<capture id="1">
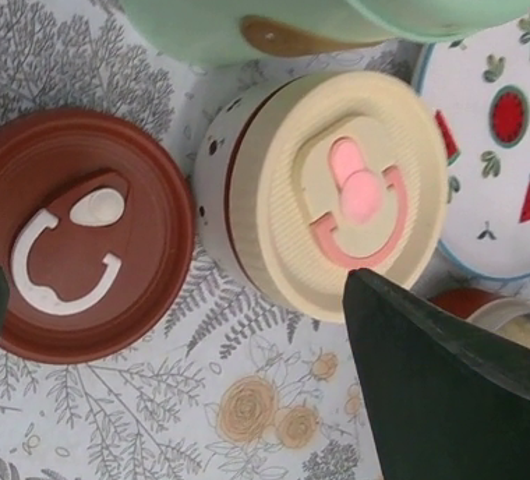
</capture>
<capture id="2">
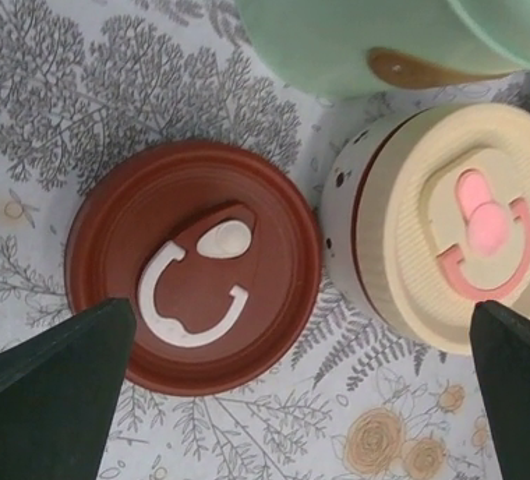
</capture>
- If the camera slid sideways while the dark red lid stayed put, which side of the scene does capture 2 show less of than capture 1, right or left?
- right
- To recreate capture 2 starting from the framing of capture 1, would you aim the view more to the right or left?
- left
